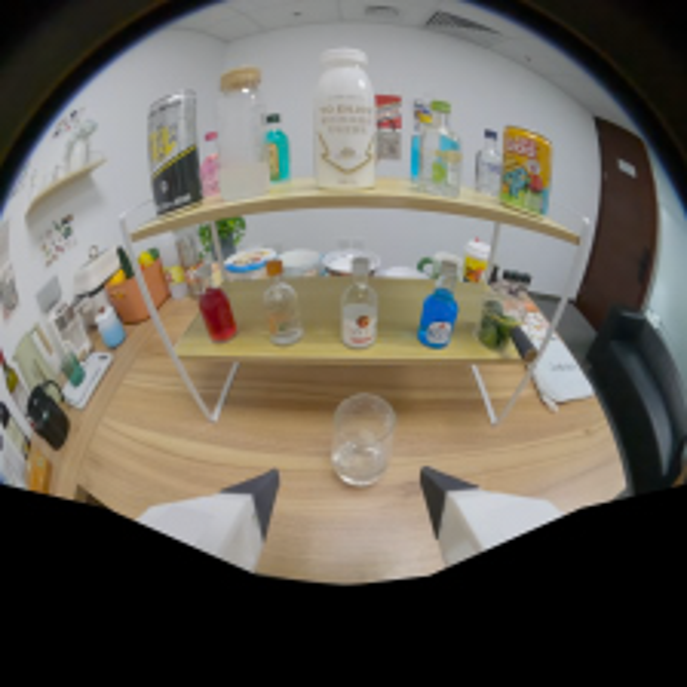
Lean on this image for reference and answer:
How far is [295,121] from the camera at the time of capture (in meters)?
1.364

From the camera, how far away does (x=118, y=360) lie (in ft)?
1.695

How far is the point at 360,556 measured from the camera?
250 millimetres

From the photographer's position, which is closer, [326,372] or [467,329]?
[467,329]

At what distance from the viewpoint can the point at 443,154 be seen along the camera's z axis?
0.550 ft

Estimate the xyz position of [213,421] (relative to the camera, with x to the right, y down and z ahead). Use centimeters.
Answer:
(-21.9, 12.8, 39.9)

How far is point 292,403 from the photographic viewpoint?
0.439 metres

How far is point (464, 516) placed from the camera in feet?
0.227

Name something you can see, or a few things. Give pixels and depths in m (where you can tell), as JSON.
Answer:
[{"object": "empty-looking glass", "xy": [363, 437]}, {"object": "table", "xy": [185, 446], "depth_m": 0.363}, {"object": "two-tier shelf", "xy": [354, 200], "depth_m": 0.183}]

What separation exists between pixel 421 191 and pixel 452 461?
1.158ft

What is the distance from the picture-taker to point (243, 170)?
18.3cm

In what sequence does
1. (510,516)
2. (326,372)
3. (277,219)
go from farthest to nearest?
(277,219)
(326,372)
(510,516)

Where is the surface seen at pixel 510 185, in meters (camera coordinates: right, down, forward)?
(0.158, -0.152, 0.181)

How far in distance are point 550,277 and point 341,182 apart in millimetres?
2840

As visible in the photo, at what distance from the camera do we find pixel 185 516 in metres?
0.066

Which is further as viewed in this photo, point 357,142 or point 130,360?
point 130,360

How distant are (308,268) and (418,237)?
1.614 m

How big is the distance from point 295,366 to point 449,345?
0.982ft
